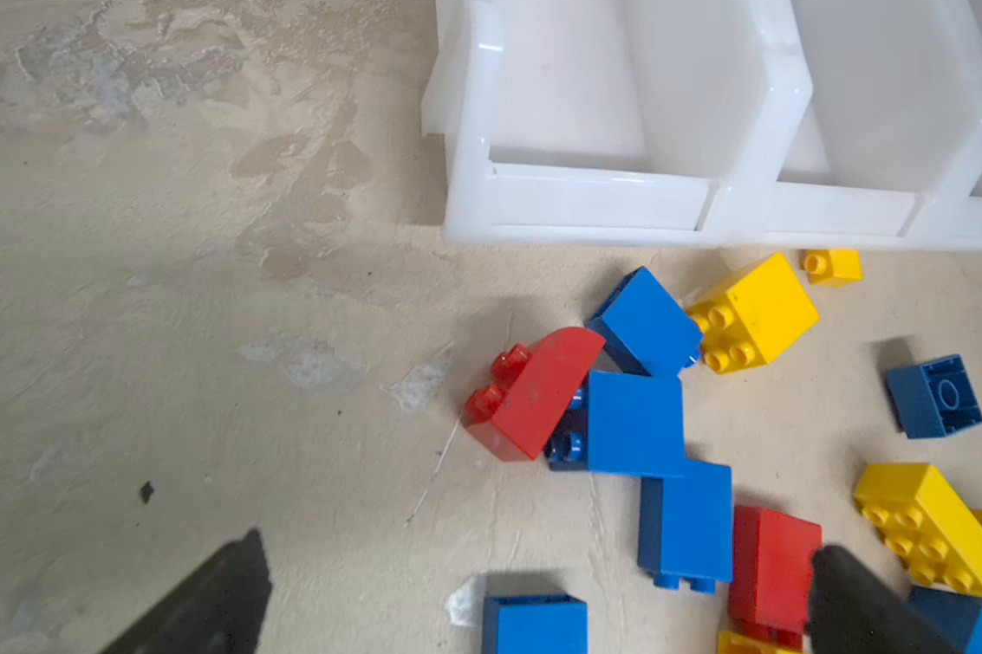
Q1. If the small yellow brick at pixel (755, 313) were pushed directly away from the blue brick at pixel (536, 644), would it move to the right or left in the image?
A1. Right

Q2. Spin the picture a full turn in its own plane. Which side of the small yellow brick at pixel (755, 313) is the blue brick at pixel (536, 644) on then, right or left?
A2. Left

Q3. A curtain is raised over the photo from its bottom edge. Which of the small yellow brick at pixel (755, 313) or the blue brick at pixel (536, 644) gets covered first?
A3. The blue brick

